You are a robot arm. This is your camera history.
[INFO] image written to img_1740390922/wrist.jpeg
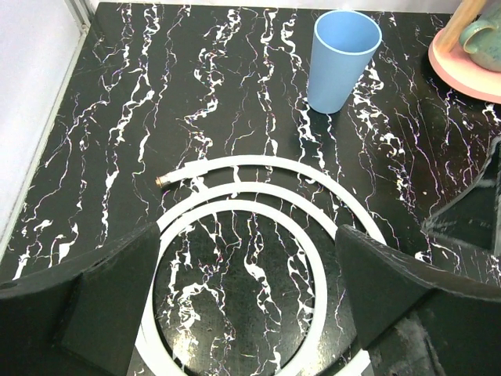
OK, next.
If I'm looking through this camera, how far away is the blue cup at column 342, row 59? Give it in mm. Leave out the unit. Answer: 382
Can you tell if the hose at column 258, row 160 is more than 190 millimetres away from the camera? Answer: Yes.
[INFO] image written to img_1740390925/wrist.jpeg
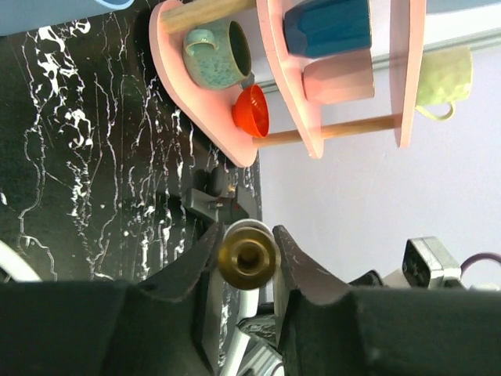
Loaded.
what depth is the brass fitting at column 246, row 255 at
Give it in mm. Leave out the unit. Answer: 123
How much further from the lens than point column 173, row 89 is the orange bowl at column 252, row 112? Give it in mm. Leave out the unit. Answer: 140
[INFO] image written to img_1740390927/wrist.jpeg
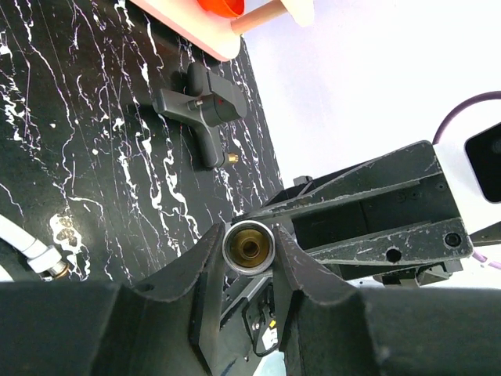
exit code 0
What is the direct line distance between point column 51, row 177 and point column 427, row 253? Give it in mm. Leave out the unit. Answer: 322
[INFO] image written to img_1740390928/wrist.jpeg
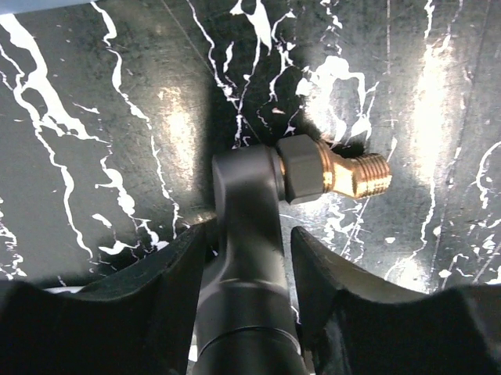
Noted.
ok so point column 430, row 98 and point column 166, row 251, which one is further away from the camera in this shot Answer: point column 430, row 98
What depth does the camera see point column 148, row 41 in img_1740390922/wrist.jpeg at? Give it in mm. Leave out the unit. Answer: 560
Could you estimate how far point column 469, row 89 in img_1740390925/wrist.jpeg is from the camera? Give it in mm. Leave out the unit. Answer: 480
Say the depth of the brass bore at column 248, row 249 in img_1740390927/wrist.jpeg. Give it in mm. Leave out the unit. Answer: 133
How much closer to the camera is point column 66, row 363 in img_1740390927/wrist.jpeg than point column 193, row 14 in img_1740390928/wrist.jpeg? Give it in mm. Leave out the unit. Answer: 95
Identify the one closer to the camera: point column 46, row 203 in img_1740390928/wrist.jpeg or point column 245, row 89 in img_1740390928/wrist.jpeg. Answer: point column 245, row 89 in img_1740390928/wrist.jpeg
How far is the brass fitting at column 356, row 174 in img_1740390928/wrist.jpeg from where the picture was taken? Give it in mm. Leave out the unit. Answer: 135
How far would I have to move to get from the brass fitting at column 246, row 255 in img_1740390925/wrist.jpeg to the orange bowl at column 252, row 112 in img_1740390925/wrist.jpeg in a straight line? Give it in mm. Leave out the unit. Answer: 508
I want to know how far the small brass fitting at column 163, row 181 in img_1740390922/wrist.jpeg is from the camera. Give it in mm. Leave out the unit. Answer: 414
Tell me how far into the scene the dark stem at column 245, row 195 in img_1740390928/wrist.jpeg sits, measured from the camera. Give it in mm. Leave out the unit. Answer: 125
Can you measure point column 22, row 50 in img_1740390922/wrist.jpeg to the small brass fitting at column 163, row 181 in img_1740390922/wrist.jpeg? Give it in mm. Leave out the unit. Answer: 294
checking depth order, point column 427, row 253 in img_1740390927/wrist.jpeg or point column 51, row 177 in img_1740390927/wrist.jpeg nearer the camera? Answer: point column 427, row 253 in img_1740390927/wrist.jpeg
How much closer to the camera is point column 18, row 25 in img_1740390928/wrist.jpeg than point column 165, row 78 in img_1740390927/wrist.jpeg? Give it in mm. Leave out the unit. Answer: 342
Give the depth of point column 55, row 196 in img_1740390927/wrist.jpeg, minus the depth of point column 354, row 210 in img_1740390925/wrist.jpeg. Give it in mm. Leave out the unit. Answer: -538
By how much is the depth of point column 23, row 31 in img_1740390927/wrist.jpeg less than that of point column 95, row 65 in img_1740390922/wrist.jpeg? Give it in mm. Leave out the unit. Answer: 235
